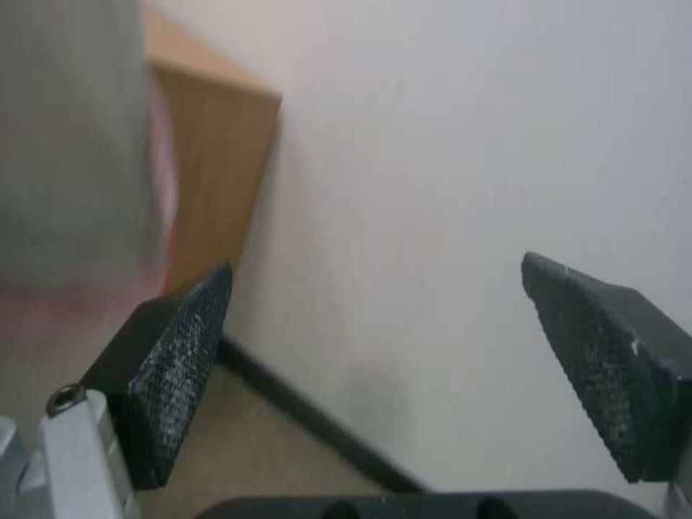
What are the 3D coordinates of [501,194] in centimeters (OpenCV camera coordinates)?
(25.2, -7.9, 56.5)

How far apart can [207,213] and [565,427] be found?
2.192 ft

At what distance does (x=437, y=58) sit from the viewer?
547 mm

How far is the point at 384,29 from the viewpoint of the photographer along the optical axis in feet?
1.829

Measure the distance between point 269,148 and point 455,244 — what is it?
0.356m

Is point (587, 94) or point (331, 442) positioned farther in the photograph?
point (331, 442)

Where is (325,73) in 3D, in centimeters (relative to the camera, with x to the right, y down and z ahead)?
(-3.6, -23.7, 59.1)

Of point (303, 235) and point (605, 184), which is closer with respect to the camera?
point (605, 184)

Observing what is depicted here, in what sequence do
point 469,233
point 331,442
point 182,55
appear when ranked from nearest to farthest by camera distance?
point 182,55 → point 469,233 → point 331,442

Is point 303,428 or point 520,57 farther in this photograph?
point 303,428

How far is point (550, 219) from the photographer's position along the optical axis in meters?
0.554

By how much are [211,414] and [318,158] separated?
410mm

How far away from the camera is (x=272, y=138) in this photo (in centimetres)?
63.2

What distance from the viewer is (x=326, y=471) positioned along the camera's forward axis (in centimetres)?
68.7

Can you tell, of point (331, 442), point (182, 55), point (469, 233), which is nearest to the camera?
point (182, 55)

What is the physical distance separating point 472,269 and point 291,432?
433 millimetres

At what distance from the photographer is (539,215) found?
557mm

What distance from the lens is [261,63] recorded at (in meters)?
0.612

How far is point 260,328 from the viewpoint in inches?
28.32

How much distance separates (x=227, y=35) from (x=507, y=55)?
0.470 m

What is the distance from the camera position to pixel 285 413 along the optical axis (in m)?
0.737

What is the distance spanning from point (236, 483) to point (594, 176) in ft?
2.236

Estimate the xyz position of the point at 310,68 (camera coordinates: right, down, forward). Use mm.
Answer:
(-63, -245, 595)
